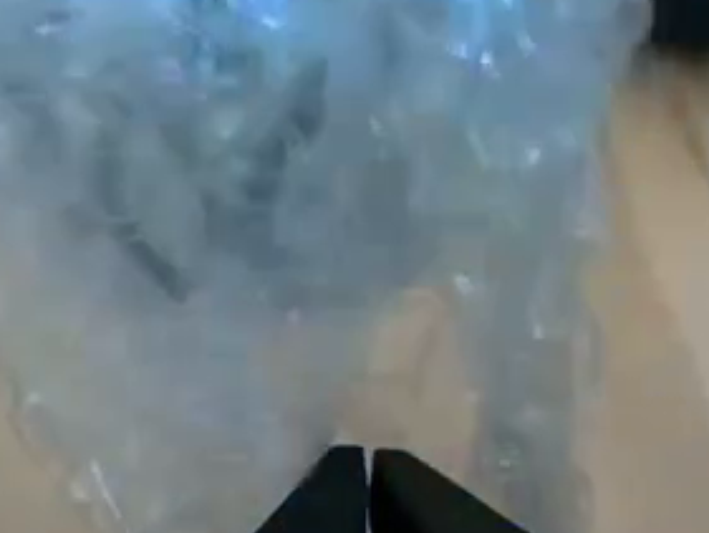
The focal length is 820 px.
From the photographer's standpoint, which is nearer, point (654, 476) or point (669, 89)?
point (654, 476)

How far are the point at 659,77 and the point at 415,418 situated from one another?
22.8cm

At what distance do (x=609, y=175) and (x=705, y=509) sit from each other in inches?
5.77

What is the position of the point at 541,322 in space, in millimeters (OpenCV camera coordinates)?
(65, 20, 291)

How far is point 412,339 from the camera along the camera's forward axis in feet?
0.923

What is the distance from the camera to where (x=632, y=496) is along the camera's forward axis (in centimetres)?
25.3

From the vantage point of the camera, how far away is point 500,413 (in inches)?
10.41

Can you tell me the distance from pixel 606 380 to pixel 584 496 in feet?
0.152

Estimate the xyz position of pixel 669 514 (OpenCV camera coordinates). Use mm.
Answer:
(96, 76, 251)

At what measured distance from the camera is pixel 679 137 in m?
0.371

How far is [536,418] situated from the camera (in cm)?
26.5

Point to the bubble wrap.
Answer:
(339,428)

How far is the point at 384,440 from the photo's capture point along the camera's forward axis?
0.835 feet

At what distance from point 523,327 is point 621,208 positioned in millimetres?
80

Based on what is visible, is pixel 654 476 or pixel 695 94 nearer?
pixel 654 476

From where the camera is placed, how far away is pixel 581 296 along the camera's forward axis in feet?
0.990

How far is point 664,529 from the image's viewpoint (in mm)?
248
